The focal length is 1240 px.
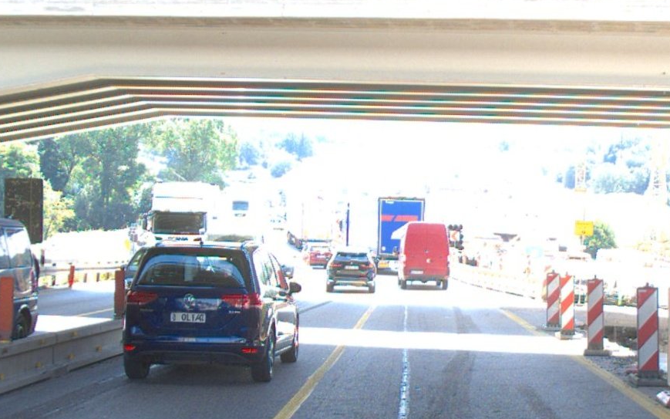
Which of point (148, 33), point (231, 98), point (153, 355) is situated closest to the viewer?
point (153, 355)

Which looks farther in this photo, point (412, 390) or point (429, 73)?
point (429, 73)

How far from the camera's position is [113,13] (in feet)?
105

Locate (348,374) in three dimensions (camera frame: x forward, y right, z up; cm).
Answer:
(1639, 18, -207)

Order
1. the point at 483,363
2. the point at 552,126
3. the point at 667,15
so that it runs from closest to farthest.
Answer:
the point at 483,363 < the point at 667,15 < the point at 552,126

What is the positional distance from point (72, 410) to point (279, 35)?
20.8 metres

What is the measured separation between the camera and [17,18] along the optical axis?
107ft

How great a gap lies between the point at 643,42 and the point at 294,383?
678 inches

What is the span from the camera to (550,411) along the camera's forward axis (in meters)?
12.7

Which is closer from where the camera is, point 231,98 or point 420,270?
point 231,98

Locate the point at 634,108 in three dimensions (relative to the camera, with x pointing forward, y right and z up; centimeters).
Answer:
(3517, 856, 276)

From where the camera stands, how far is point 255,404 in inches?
512

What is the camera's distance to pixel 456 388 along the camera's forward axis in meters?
14.9

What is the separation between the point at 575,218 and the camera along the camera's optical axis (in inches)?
1562

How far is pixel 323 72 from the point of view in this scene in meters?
31.9

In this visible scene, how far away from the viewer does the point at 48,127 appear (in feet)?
139

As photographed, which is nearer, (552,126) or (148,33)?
(148,33)

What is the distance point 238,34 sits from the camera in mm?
32557

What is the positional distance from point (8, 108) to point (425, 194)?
33.4m

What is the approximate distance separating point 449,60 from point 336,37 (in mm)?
2977

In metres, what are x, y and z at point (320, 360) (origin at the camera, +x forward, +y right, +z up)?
(18.25, -0.21, -2.11)

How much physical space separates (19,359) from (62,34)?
21.2m

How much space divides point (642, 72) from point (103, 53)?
14049mm
